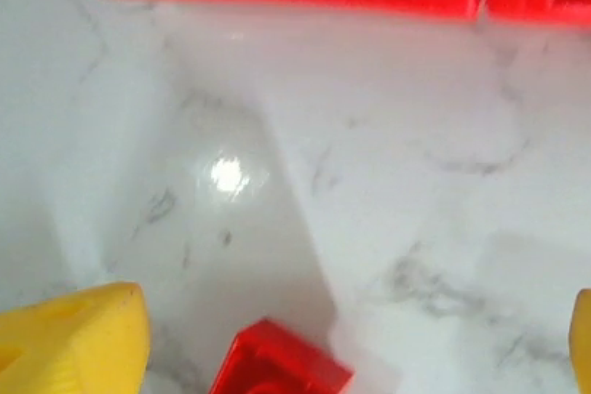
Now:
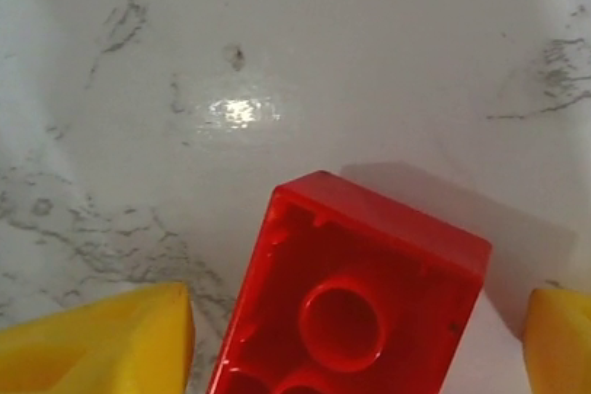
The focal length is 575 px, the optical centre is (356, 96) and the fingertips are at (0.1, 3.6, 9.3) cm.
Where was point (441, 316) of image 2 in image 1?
out of view
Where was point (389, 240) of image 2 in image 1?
[292, 369]
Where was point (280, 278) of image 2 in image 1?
[234, 382]
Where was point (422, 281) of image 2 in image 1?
[307, 393]
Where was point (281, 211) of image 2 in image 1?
[239, 346]
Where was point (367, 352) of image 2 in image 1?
out of view
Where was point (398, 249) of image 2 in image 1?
[296, 374]
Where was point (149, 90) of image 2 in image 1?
[170, 249]
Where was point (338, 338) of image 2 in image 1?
out of view
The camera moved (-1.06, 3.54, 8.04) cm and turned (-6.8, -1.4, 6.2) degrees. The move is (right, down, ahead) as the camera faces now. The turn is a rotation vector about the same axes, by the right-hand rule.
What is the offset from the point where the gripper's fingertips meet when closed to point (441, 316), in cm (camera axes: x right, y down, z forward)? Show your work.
In image 1: out of view, so can't triangulate
Estimated depth ≈ 7.6 cm
Right of the camera = (x − centre x) × depth ÷ focal length = (441 − 356) × 7.6 ÷ 575 = 1.1 cm
Down from the camera = (y − centre y) × depth ÷ focal length = (316 − 96) × 7.6 ÷ 575 = 2.9 cm
Offset = (right, down, depth) − fingertips = (1.1, 2.9, 7.6) − (0.1, 3.6, 9.3) = (1.0, -0.7, -1.7) cm
Is that point where the fingertips would close? maybe
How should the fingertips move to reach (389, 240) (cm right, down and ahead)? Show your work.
In image 1: (292, 369)
Lens distortion: small
Without the rotation = (292, 369) rotated by (6.8, 1.4, -6.2) degrees = (334, 293)
Parallax in x = 334 − 389 = -55 px
Pixels from centre = 334 − 356 = -22 px
Depth = (focal length × move right − pixels from centre × move ahead) ÷ parallax = (575 × (-1.06) − (-22) × 8.04) ÷ (-55) = (-609.5 − (-176.88)) ÷ (-55) = -432.62 ÷ (-55) = 7.9 cm
Right of the camera = (x − centre x) × depth ÷ focal length = (389 − 356) × 7.9 ÷ 575 = 0.5 cm
Down from the camera = (y − centre y) × depth ÷ focal length = (240 − 96) × 7.9 ÷ 575 = 2.0 cm
Offset = (right, down, depth) − fingertips = (0.5, 2.0, 7.9) − (0.1, 3.6, 9.3) = (0.4, -1.6, -1.4) cm
Is that point where the fingertips would close? no
